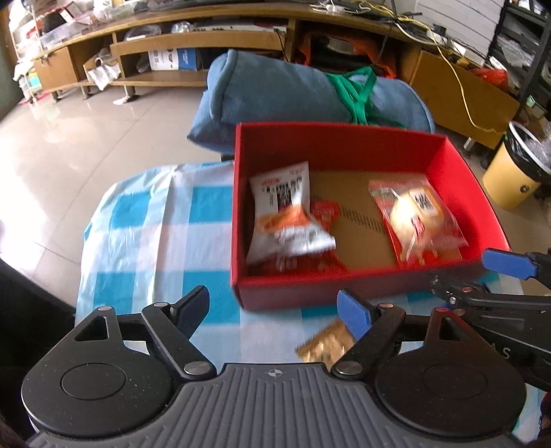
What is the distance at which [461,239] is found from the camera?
22.4cm

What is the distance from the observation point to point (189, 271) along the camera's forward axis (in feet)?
0.784

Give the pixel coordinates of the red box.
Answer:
(342, 283)

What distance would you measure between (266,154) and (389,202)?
0.500ft

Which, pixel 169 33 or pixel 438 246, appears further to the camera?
pixel 169 33

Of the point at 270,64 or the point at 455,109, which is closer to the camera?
the point at 270,64

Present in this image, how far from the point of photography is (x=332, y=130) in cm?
27.0

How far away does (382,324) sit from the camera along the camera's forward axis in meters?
0.083

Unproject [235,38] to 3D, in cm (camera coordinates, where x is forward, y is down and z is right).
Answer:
(60.3, -58.4, -12.3)

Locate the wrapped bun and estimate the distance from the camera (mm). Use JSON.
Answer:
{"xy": [415, 214], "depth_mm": 222}

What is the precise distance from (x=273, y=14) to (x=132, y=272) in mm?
758

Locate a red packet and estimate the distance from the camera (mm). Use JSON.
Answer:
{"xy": [324, 212], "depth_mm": 255}

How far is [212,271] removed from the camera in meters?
0.240

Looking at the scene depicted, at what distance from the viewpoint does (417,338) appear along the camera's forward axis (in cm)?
8.2

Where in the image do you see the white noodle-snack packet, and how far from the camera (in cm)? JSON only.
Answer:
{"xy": [286, 214], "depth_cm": 21.4}

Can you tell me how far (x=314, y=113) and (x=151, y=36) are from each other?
0.790 m

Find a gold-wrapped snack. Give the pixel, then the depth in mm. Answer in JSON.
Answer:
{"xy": [325, 345], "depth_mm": 200}

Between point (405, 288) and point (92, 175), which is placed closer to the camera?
point (405, 288)

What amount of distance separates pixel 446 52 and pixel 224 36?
0.687 m

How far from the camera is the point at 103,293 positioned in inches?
8.76

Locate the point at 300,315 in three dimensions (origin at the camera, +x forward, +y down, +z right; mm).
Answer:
(222, 73, 22)

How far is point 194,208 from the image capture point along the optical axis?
0.278 meters
